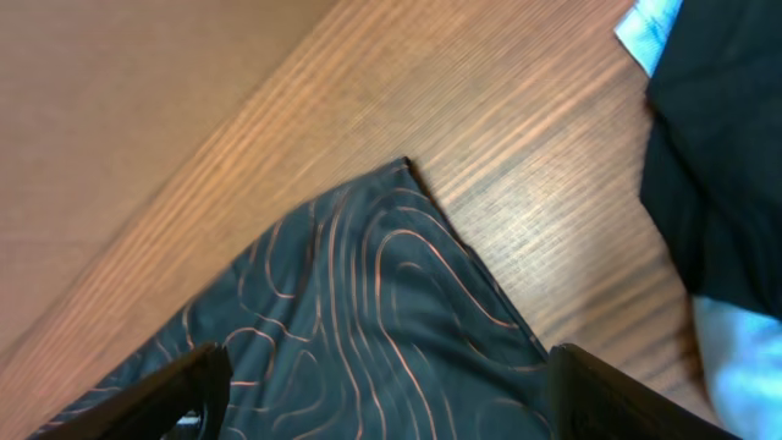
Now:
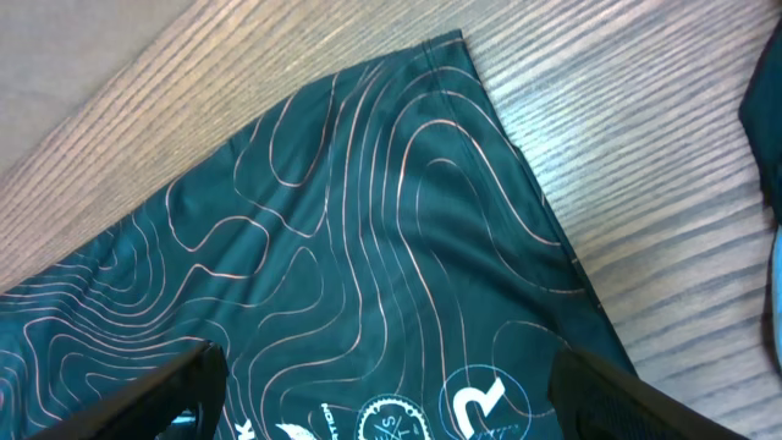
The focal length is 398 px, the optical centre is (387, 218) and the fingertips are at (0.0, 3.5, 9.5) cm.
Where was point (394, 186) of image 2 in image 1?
[372, 289]
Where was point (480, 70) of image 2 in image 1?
[430, 184]
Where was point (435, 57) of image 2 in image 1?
[389, 181]
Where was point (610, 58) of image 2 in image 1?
[531, 163]
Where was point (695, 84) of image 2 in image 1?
[601, 178]
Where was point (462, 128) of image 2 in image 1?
[420, 236]
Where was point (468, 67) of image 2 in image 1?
[416, 187]
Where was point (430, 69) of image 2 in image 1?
[386, 191]
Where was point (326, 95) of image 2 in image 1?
[307, 219]
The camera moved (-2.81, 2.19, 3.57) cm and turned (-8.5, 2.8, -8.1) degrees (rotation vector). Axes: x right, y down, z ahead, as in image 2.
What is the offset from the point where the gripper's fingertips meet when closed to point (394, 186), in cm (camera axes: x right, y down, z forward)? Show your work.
Match in image 1: (372, 289)
Lens distortion: small
Corrected for the turn = (372, 289) rotated by (8.5, -2.8, 8.1) degrees = (347, 225)
Disparity in x = 347 - 394 = -47 px
Pixels from centre = 347 - 387 = -40 px
Depth = (focal length * move right - pixels from centre * move ahead) / disparity = (398 * (-2.81) - (-40) * 3.57) / (-47) = (-1118.38 - (-142.8)) / (-47) = -975.58 / (-47) = 20.8 cm
Right of the camera = (x - centre x) * depth / focal length = (394 - 387) * 20.8 / 398 = 0.4 cm
Down from the camera = (y - centre y) * depth / focal length = (186 - 218) * 20.8 / 398 = -1.7 cm
Offset = (right, down, depth) - fingertips = (0.4, -1.7, 20.8) - (0.0, 3.5, 9.5) = (0.4, -5.2, 11.3) cm
Between the fingers? no
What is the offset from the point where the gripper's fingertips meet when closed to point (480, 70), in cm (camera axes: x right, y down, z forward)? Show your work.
Match in image 1: (430, 184)
Lens distortion: small
Corrected for the turn = (430, 184) rotated by (8.5, -2.8, 8.1) degrees = (420, 129)
Disparity in x = 420 - 480 = -60 px
Pixels from centre = 420 - 387 = 33 px
Depth = (focal length * move right - pixels from centre * move ahead) / disparity = (398 * (-2.81) - 33 * 3.57) / (-60) = (-1118.38 - 117.81) / (-60) = -1236.19 / (-60) = 20.6 cm
Right of the camera = (x - centre x) * depth / focal length = (480 - 387) * 20.6 / 398 = 4.8 cm
Down from the camera = (y - centre y) * depth / focal length = (70 - 218) * 20.6 / 398 = -7.7 cm
Offset = (right, down, depth) - fingertips = (4.8, -7.7, 20.6) - (0.0, 3.5, 9.5) = (4.8, -11.2, 11.1) cm
Between the fingers? no
